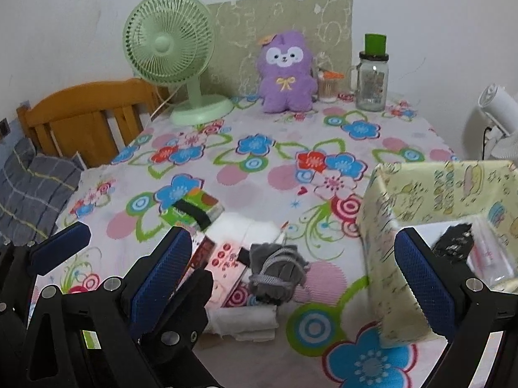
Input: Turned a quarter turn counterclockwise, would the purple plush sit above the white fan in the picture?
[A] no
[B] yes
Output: [A]
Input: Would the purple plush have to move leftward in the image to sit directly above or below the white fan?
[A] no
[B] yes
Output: [A]
